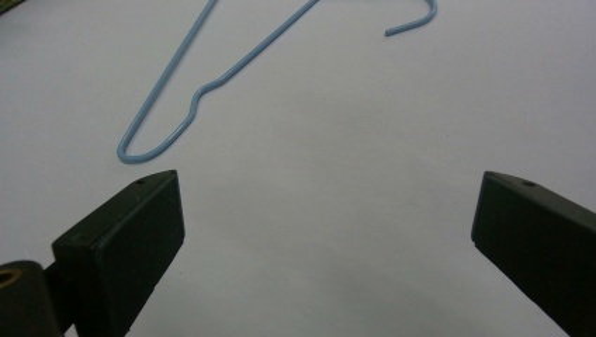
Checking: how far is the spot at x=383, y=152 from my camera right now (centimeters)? Around 18.6 centimeters
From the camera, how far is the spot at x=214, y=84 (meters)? Around 0.232 meters
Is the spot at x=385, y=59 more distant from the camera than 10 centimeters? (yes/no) Yes
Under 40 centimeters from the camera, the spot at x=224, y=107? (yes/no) Yes
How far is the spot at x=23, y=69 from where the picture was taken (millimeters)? Around 274 millimeters
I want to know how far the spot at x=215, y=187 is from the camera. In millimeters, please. Around 189 millimeters
